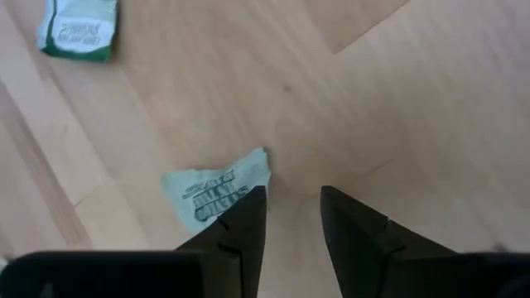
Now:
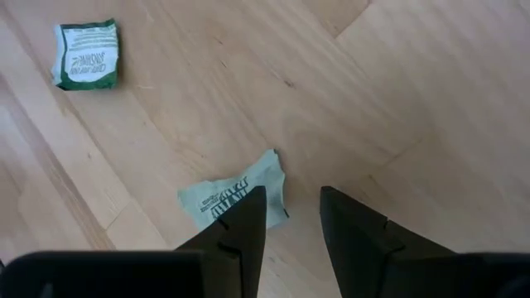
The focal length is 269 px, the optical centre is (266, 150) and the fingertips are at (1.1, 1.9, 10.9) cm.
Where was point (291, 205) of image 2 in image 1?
[274, 201]
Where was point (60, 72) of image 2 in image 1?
[46, 36]
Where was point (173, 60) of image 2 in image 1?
[174, 46]
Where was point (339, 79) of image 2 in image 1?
[333, 92]
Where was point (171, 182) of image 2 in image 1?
[154, 167]
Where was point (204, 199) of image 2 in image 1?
[188, 187]
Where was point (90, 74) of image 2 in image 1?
[81, 44]
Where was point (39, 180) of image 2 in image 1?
[2, 144]
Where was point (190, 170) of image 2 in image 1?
[175, 157]
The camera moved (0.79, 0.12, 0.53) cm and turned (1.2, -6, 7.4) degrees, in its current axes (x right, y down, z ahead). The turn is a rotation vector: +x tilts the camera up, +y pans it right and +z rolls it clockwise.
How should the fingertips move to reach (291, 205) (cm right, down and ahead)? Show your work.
Match in image 1: (274, 201)
Lens distortion: small, but the parallax is too slight for a reliable depth
Depth: about 11.5 cm
Right of the camera = (x - centre x) * depth / focal length = (291 - 266) * 11.5 / 269 = 1.1 cm
Down from the camera = (y - centre y) * depth / focal length = (205 - 150) * 11.5 / 269 = 2.4 cm
Offset = (right, down, depth) - fingertips = (1.1, 2.4, 11.5) - (1.1, 1.9, 10.9) = (0.0, 0.5, 0.6) cm
Would the fingertips close on that exact spot? yes
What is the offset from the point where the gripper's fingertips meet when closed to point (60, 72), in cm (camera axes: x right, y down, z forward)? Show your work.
Match in image 1: (46, 36)
Lens distortion: small
Corrected for the turn = (46, 36) rotated by (-1.2, 6, -7.4) degrees = (80, 76)
Disparity in x = 80 - 60 = 20 px
Pixels from centre = 80 - 266 = -186 px
Depth = (focal length * move right - pixels from centre * move ahead) / disparity = (269 * 0.79 - (-186) * 0.53) / 20 = (212.51 - (-98.58)) / 20 = 311.09 / 20 = 15.6 cm
Right of the camera: about -12.1 cm
Down from the camera: about -4.6 cm
Offset = (right, down, depth) - fingertips = (-12.1, -4.6, 15.6) - (1.1, 1.9, 10.9) = (-13.2, -6.5, 4.7) cm
Would the fingertips close on that exact spot? no
